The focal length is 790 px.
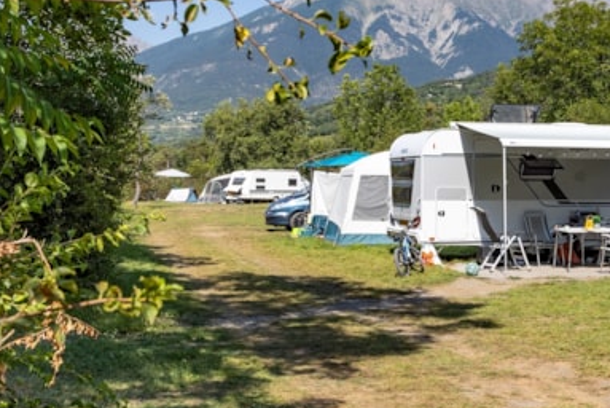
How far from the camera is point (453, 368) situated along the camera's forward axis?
6481mm

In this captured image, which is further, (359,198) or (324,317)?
(359,198)

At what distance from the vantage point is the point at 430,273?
12.7 meters

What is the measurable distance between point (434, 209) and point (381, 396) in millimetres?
8463

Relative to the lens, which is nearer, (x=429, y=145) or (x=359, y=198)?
(x=429, y=145)

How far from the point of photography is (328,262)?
1483cm

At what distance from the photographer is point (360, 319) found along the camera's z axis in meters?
8.97

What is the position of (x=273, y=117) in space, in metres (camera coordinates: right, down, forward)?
(-1.98, -5.57, 51.17)

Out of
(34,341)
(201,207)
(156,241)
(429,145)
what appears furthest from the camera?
(201,207)

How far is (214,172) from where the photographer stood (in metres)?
55.7

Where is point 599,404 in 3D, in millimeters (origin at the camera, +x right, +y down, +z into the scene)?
(2041, 1390, 5324)

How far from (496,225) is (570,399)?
8.88 metres

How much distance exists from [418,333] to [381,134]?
24.9 metres

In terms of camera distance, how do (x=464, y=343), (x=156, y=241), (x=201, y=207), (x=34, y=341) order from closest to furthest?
(x=34, y=341), (x=464, y=343), (x=156, y=241), (x=201, y=207)

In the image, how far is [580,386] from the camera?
580cm

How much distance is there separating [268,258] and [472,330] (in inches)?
317

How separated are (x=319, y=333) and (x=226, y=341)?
97 cm

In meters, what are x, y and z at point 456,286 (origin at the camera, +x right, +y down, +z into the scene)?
(2.21, 1.20, 11.41)

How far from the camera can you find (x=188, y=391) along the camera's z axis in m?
5.91

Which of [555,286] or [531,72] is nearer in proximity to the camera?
[555,286]

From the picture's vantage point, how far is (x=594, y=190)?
1469 centimetres

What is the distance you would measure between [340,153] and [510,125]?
1048cm

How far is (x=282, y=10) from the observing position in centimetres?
141
